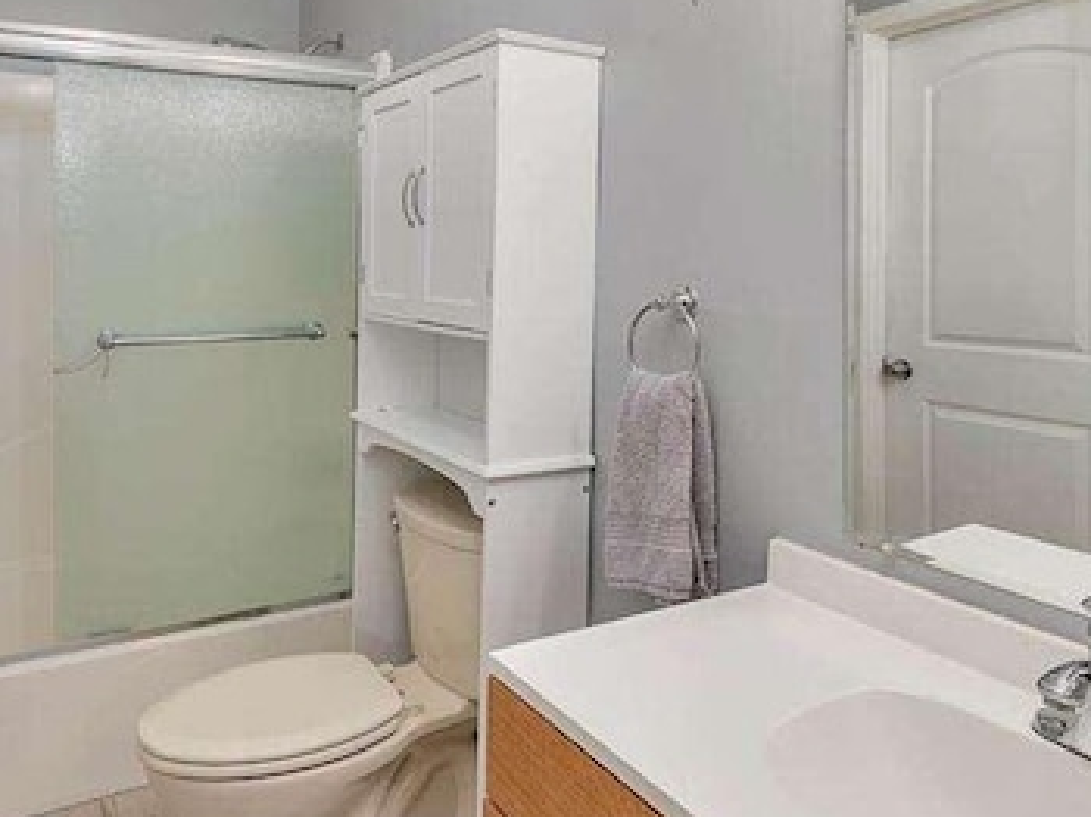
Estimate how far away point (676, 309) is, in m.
1.412
